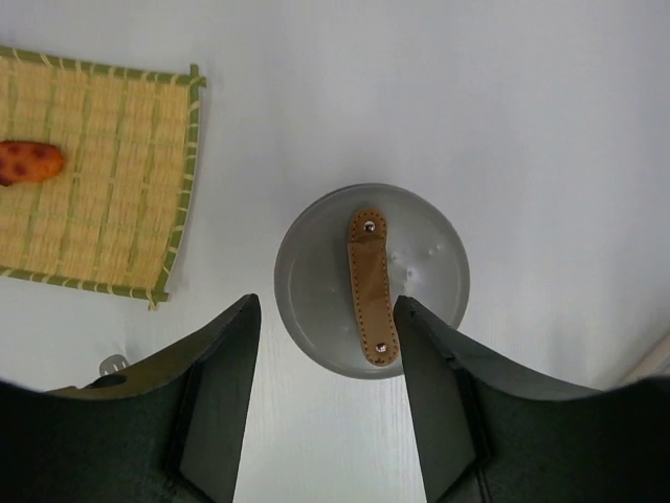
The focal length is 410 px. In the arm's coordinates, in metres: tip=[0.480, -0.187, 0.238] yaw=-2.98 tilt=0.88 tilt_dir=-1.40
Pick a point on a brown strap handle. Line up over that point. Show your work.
Brown strap handle: at (372, 284)
Going straight down, the gripper lands at: (333, 293)
Gap right in the picture ≈ 0.020 m
Gap up in the picture ≈ 0.006 m
Picture right, in the arm's axes = (cos(yaw), sin(yaw)) = (cos(-2.98), sin(-2.98)) = (-0.987, -0.161)
Picture up, in the arm's axes = (-sin(yaw), cos(yaw)) = (0.161, -0.987)
Move = gap right × picture right + gap up × picture up = 0.020 × (-0.987, -0.161) + 0.006 × (0.161, -0.987) = (-0.019, -0.009) m
New position = tip + move = (0.480, -0.187) + (-0.019, -0.009) = (0.461, -0.196) m
Distance to move = √((-0.019)² + (-0.009)²) = 0.021 m
Lined up already (within 0.02 m)? 0.021 ≥ 0.02, so no
